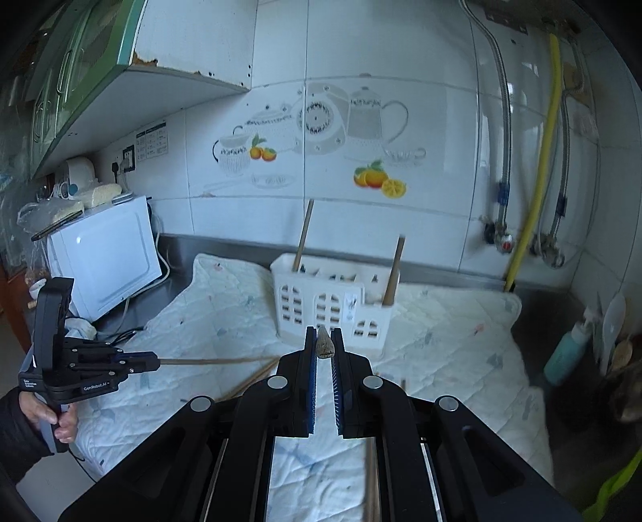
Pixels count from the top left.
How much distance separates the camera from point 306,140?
43.2 centimetres

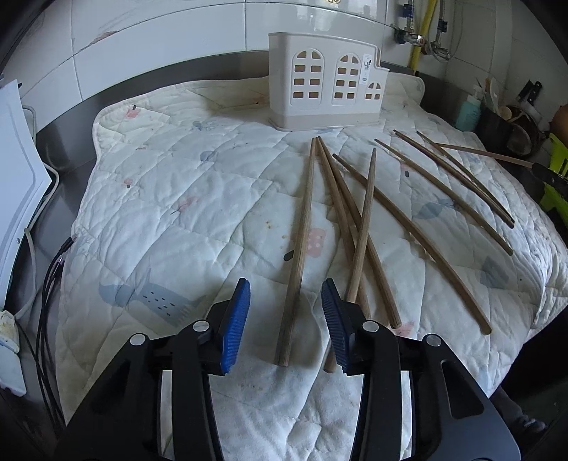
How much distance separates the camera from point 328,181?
20.2 centimetres

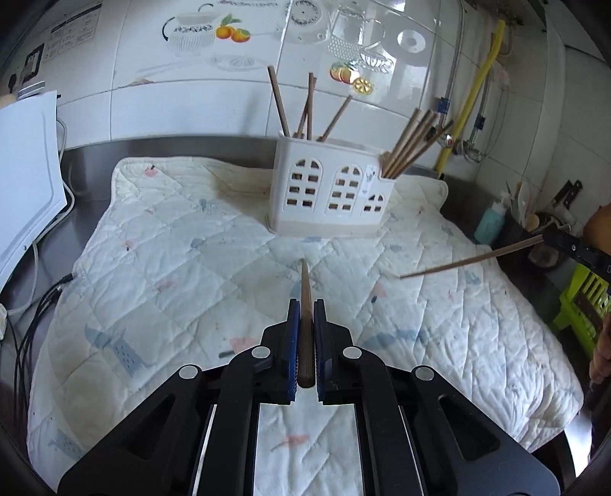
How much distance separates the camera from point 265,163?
42.2 centimetres

